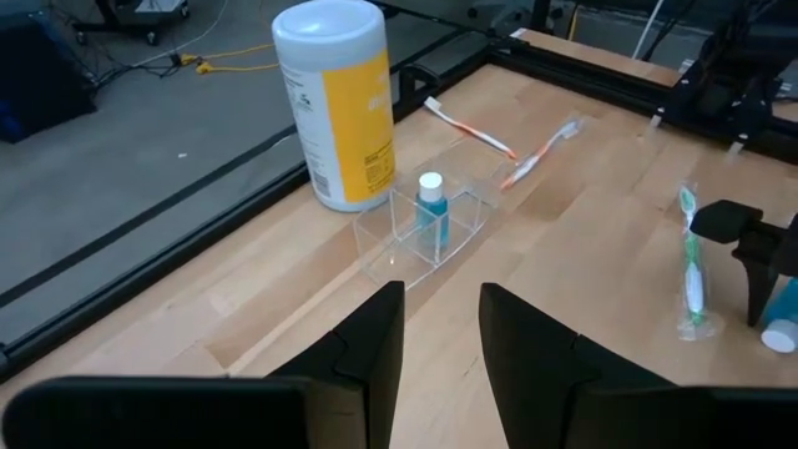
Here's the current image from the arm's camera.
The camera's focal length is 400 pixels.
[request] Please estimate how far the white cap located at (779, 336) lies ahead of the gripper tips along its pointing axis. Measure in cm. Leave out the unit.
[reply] 20.8
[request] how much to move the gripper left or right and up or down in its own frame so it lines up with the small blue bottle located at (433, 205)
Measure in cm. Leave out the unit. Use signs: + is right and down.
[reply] 1.9, 6.1
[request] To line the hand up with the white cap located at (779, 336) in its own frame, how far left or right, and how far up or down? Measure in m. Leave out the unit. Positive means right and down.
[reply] 0.326, 0.157
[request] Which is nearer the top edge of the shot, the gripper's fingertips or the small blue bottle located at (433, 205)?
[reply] the small blue bottle located at (433, 205)
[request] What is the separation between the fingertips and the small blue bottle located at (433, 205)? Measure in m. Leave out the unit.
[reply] 0.301
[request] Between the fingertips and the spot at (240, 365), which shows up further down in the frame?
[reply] the spot at (240, 365)
